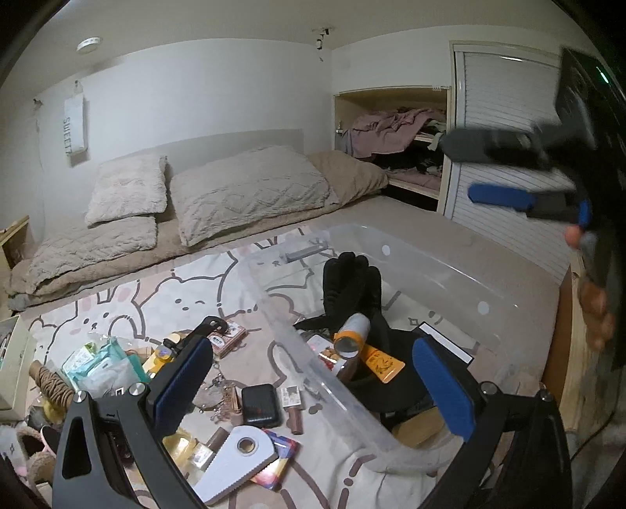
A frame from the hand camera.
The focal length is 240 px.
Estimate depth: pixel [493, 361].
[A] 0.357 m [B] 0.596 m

A

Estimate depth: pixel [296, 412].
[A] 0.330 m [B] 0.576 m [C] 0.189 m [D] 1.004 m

A

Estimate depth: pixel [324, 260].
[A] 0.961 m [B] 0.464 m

B

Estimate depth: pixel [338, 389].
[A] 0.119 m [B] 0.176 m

B

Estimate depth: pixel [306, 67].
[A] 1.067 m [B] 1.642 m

A

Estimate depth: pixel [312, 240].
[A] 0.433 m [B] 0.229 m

A

